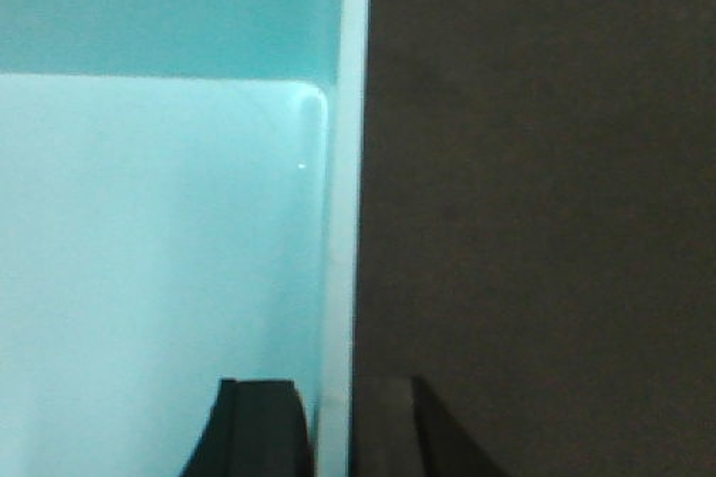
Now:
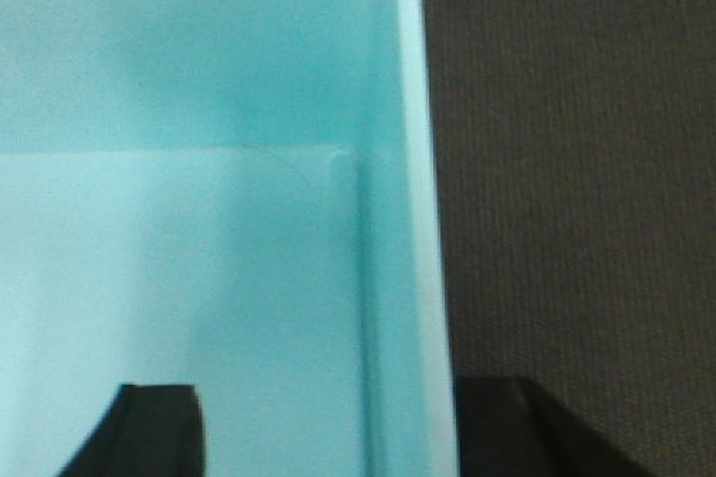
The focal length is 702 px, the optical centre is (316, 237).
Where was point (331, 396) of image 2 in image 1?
hidden
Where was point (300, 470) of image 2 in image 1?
hidden
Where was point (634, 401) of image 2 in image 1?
[586, 442]
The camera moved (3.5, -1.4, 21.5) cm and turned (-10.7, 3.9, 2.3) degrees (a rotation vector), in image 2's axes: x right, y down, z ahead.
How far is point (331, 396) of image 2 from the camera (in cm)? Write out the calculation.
Same point in image 1: hidden, so can't triangulate
Depth by eye ~ 20.2 cm
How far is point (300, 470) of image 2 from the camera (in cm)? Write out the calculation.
Same point in image 1: hidden, so can't triangulate
Depth by eye ~ 19.8 cm
